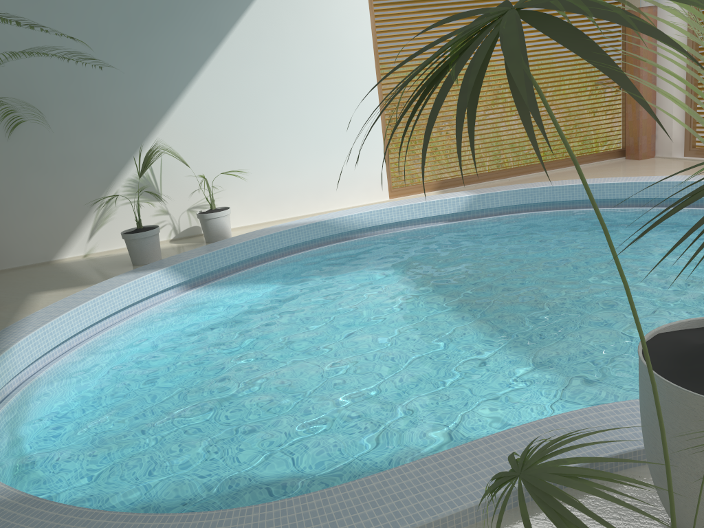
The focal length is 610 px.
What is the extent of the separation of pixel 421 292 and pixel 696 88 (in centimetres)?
406

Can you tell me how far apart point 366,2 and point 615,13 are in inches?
308

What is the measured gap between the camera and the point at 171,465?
129 inches

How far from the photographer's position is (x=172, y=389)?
4.18 meters

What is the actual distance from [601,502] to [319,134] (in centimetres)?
651

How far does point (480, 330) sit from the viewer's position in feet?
14.8

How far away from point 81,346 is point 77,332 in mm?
131

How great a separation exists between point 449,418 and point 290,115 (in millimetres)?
5438

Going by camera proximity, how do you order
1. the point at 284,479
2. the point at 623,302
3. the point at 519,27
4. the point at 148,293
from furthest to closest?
the point at 148,293
the point at 623,302
the point at 284,479
the point at 519,27

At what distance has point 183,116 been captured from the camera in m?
7.49

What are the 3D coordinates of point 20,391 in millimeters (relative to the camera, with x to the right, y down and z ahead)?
(-2424, 932, 4454)

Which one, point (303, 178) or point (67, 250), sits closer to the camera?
point (67, 250)

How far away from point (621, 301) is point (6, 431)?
4.44 meters

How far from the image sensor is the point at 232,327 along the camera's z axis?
521cm

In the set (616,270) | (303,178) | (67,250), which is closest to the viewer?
(616,270)

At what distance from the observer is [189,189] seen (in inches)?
303

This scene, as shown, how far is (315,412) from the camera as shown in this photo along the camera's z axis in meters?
3.64

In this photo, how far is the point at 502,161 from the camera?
15.3 meters

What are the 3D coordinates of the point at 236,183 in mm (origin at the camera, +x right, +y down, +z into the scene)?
(-1485, -1033, 7865)

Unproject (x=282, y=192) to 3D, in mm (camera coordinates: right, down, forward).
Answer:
(-915, -951, 8073)

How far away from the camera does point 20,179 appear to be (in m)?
7.10

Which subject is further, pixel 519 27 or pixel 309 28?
pixel 309 28
